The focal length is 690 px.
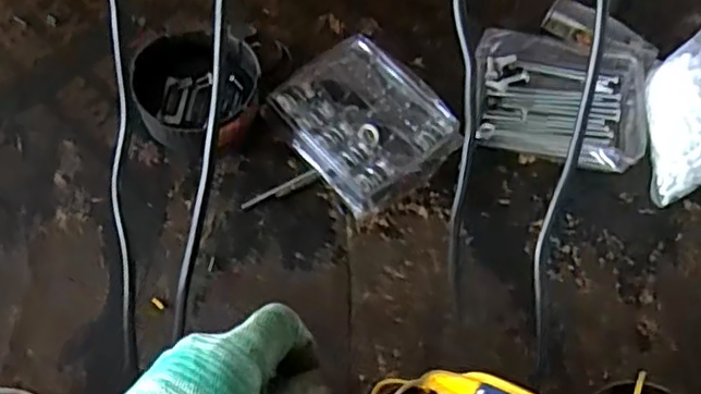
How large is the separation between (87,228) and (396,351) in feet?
1.009

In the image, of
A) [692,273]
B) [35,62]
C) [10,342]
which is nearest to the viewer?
[10,342]

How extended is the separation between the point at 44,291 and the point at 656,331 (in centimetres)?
55.5

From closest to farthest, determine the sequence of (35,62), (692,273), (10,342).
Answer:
1. (10,342)
2. (692,273)
3. (35,62)

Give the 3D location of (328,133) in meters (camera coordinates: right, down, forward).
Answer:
(-0.022, -0.063, 0.684)

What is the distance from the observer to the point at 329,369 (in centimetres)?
58.4

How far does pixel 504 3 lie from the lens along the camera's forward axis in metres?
0.808

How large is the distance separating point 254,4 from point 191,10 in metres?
0.073

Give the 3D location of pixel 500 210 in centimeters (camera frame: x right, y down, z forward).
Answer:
(14.7, 1.3, 67.6)

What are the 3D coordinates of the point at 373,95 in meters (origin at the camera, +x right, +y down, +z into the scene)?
(0.024, -0.105, 0.707)

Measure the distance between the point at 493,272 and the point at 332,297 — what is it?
155 mm

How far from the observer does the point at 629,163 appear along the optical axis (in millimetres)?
685

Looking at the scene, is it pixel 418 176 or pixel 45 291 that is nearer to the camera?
pixel 45 291

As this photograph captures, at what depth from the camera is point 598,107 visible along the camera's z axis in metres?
0.730

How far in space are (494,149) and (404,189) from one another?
0.359ft

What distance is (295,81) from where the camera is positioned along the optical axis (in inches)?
27.58

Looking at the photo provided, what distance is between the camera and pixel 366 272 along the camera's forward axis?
0.639 m

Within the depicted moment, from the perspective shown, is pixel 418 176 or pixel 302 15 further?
pixel 302 15

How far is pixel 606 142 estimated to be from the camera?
2.322 ft

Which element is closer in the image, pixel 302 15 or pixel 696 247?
pixel 696 247

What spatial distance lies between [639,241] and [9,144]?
62.8 centimetres

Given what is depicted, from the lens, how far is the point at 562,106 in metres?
0.719

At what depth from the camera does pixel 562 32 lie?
0.766 m
